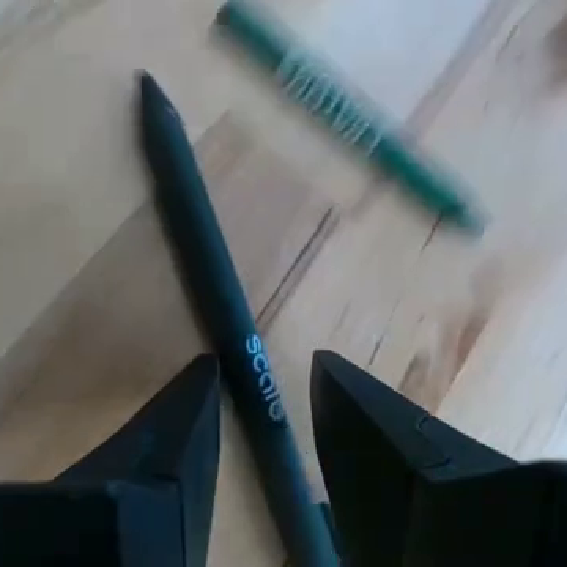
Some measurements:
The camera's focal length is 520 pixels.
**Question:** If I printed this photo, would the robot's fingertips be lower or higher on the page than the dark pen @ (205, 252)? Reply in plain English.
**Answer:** In the photo, the robot's fingertips appear lower than the dark pen @ (205, 252).

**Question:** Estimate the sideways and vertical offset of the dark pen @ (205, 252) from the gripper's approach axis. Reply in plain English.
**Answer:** Go 13 millimeters to the left and 23 millimeters up.

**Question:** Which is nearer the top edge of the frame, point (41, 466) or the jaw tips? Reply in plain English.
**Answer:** The jaw tips are closer to the top edge than point (41, 466).

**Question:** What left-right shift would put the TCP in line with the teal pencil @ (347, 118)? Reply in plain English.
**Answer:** From here, 25 millimeters to the right.

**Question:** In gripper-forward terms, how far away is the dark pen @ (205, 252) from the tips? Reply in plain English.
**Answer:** Looks like 12 millimeters.

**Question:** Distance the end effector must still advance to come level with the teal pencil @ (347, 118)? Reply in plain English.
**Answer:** Approx. 50 millimeters.

